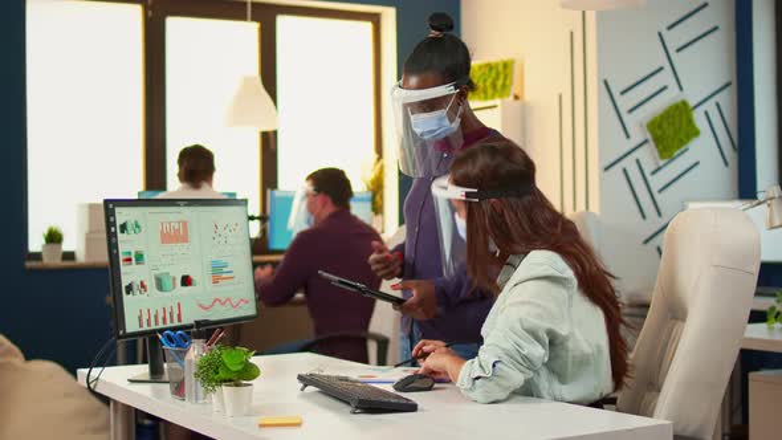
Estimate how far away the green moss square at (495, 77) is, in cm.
717.2
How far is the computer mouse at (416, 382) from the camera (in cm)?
240.8
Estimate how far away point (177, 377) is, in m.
2.43
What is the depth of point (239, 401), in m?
2.13
